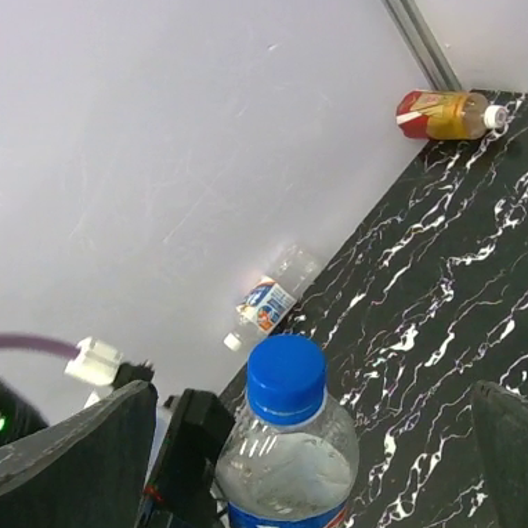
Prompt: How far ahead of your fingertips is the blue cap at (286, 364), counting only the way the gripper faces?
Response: 4.1 centimeters

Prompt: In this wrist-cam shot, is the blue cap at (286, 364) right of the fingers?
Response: No

